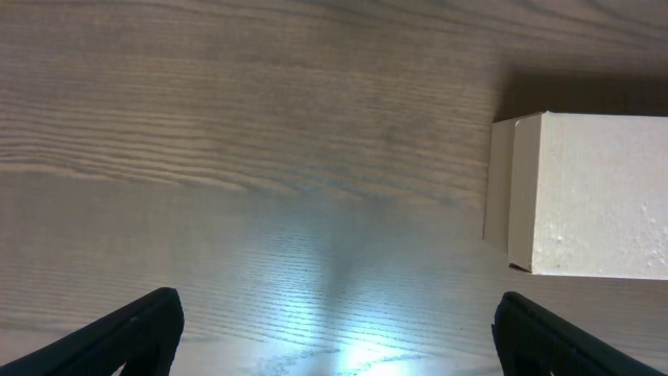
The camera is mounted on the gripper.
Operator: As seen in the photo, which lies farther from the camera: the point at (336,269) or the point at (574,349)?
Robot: point at (336,269)
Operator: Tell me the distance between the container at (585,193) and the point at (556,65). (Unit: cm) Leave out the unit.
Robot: 17.3
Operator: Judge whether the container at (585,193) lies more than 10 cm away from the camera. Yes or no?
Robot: yes
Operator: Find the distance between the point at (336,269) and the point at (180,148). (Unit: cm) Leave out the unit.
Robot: 22.8
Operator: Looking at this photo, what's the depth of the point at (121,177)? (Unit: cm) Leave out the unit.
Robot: 39.1
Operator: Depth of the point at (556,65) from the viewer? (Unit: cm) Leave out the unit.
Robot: 37.1
